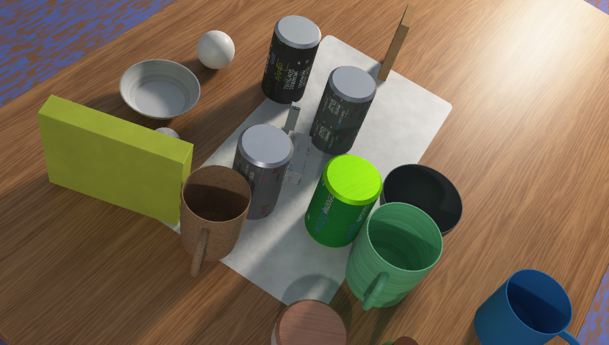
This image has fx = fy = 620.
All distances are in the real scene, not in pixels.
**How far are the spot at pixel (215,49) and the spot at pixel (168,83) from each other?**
0.084 m

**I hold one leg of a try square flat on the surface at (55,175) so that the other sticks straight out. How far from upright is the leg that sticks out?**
90 deg

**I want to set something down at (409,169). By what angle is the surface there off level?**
83 deg

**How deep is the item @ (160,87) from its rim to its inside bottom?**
0.025 m

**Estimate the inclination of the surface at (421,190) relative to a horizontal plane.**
53 deg

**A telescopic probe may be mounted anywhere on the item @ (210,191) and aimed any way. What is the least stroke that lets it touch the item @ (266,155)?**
0.008 m

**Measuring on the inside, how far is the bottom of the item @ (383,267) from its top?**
0.099 m

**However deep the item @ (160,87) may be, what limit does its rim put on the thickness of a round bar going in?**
0.106 m

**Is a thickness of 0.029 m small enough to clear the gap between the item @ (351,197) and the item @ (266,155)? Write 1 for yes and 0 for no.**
1

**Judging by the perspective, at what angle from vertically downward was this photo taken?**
38 deg

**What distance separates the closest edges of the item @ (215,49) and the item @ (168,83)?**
0.034 m

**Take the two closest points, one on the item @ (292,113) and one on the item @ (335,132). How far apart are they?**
0.023 m

